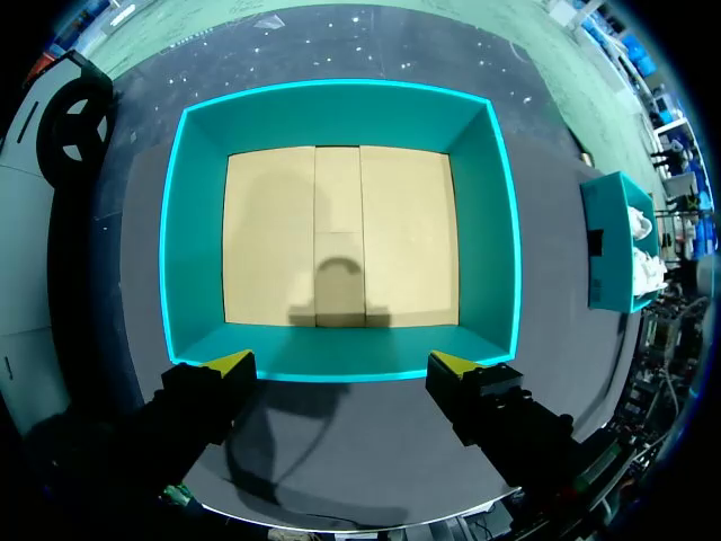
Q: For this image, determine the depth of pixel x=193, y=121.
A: approximately 20.3 cm
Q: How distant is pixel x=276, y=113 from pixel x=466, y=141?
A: approximately 25.2 cm
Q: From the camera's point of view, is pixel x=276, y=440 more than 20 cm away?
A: yes
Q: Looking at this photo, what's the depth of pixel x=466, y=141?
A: approximately 26.6 cm
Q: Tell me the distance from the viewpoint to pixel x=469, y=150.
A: approximately 26.6 cm
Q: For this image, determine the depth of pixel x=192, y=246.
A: approximately 24.3 cm
